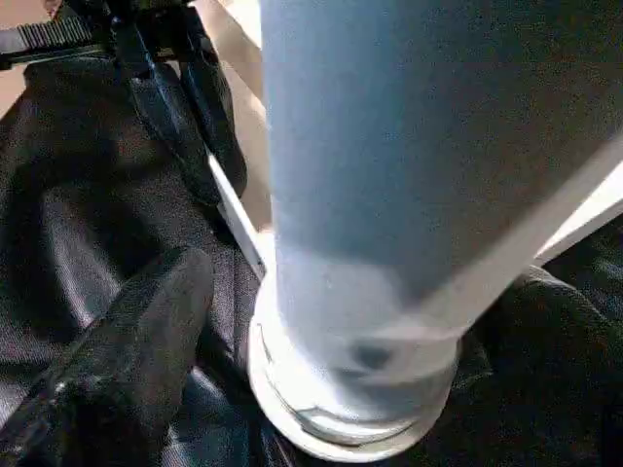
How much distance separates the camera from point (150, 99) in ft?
0.57

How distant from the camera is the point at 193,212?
20.7cm

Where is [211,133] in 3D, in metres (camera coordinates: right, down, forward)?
(-0.048, -0.050, 0.185)

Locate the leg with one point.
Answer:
(389, 195)

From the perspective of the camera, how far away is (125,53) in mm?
173

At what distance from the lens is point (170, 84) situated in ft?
0.57

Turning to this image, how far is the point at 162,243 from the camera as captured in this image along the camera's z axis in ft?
0.64

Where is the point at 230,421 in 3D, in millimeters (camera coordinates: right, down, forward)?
(-32, 73, 150)

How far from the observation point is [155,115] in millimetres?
175

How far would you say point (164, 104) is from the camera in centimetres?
17.4

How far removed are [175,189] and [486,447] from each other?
192mm

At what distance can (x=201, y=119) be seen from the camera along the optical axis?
184mm
